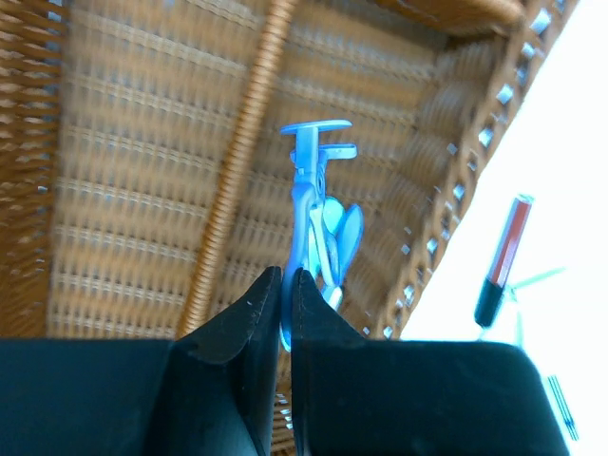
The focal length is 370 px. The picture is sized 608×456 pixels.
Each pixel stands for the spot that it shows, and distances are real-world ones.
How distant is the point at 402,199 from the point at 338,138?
1.84 inches

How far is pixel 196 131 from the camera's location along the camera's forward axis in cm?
18.5

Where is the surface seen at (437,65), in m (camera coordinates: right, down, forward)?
(0.070, -0.086, 0.188)

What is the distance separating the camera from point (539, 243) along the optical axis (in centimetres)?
26.2

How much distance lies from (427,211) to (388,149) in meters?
0.05

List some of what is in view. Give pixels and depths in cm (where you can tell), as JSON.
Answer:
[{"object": "purple-blue curler", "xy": [319, 204]}, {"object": "wicker tray", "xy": [133, 190], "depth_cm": 19.1}]

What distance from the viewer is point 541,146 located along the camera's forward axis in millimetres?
229

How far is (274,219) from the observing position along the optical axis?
0.691 feet

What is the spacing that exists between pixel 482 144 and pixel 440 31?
0.07m

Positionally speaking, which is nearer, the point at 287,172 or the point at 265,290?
the point at 265,290

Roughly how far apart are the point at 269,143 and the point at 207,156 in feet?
0.11

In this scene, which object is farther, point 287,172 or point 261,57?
point 287,172

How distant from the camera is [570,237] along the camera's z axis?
26.5 centimetres

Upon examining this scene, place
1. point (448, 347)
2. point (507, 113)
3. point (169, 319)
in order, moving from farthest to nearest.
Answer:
point (169, 319) > point (507, 113) > point (448, 347)

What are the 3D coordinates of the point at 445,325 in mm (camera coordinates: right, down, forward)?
(110, 69, 280)

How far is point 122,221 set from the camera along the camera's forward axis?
19.7 centimetres

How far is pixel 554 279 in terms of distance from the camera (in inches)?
10.66

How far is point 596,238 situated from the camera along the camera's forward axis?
0.886 ft
